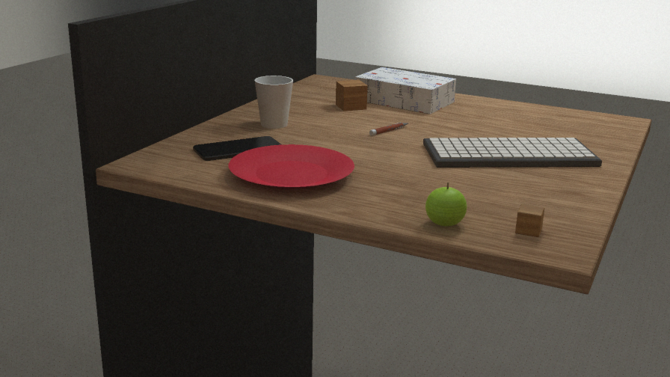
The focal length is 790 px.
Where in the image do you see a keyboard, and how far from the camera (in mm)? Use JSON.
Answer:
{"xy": [509, 152], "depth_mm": 1439}

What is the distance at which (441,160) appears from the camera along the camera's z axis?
1.394 m

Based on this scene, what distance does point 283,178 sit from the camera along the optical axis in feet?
4.331

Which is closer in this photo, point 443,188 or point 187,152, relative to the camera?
point 443,188

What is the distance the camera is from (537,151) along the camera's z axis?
56.75 inches

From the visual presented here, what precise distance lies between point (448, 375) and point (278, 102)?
1226mm

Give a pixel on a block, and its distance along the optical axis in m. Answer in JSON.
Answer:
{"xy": [351, 95], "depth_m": 1.719}

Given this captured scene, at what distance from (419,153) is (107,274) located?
0.613 metres

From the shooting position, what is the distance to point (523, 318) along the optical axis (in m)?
2.755

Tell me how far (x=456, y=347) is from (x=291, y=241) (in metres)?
0.793

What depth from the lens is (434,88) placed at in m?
1.708

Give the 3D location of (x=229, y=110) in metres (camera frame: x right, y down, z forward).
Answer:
(-0.229, -0.169, 1.706)

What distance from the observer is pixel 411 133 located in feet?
5.197

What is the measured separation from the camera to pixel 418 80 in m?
1.772

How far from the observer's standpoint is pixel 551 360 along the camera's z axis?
2.517 m

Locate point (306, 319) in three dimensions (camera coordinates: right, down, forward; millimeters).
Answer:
(-83, 377, 2279)

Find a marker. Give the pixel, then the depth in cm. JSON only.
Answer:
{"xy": [387, 129], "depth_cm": 158.3}

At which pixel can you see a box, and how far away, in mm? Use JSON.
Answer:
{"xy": [408, 90], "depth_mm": 1728}

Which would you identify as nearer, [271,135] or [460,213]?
[460,213]

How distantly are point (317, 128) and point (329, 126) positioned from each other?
0.027 m

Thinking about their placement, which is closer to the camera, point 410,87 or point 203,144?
point 203,144
